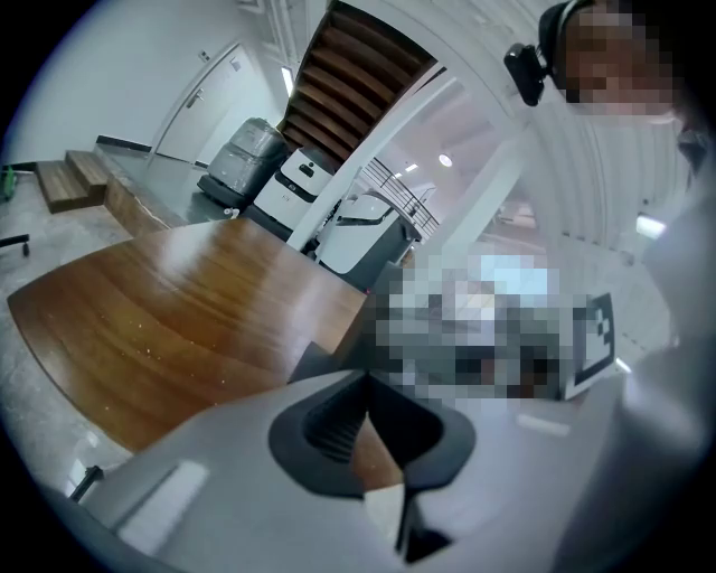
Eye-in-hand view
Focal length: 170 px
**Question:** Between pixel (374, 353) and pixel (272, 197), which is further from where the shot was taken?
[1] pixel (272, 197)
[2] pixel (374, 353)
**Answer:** [1] pixel (272, 197)

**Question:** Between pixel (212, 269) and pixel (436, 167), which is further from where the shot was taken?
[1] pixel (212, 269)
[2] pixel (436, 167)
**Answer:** [2] pixel (436, 167)

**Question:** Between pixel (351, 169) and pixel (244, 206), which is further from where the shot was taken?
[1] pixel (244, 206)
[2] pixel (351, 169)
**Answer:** [1] pixel (244, 206)

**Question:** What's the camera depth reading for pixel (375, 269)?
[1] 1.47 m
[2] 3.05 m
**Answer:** [1] 1.47 m

